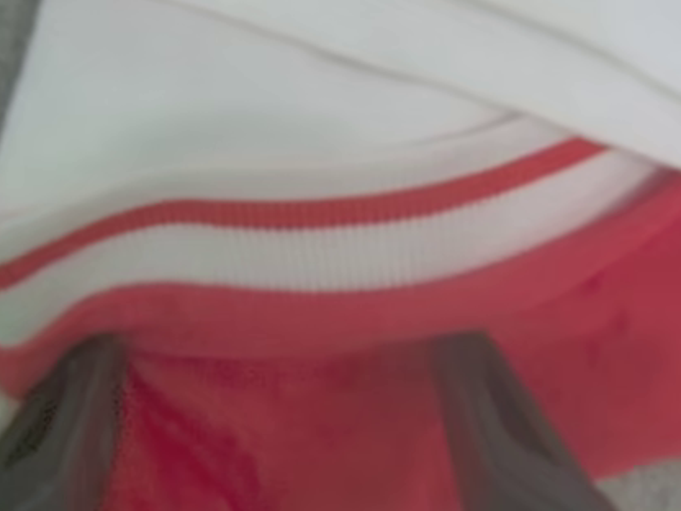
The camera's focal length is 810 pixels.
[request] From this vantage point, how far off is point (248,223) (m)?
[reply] 0.099m
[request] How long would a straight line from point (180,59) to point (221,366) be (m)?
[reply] 0.039m
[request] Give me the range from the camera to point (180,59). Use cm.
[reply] 9.7cm
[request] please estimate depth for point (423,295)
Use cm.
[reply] 10.7cm
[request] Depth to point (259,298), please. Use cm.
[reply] 10.0cm
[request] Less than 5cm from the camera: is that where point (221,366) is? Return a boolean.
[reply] False
